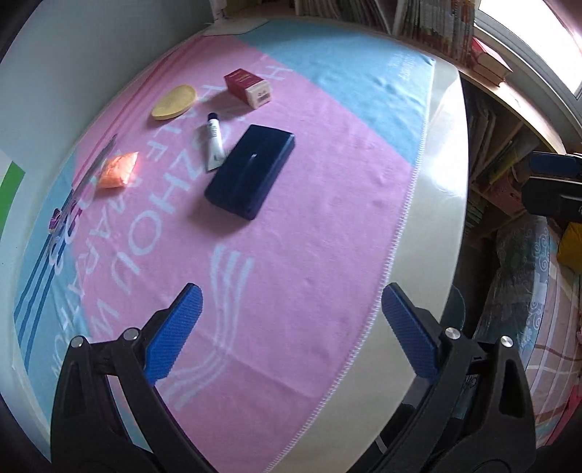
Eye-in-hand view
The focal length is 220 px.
Going by depth from the camera, is the dark blue oblong box @ (x=251, y=170) the nearer one relative to the surface at (x=188, y=61)?
Yes.
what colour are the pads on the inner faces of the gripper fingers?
They're blue.
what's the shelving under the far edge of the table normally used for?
It's normally used for storing things such as books.
Is the camera closer to the spot @ (x=212, y=116) than to the desk @ (x=436, y=203)?
No.
Give the depth of the crumpled orange wrapper @ (x=118, y=169) relative to the camera. (in centimetres) Digits only.
21.1
Need depth of the flat yellow disc @ (x=174, y=102) from the camera. (in centimetres) Digits only.
25.6
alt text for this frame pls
A two-fingered gripper reaches over a table covered with a patterned cloth, with a few small objects spread out on it.
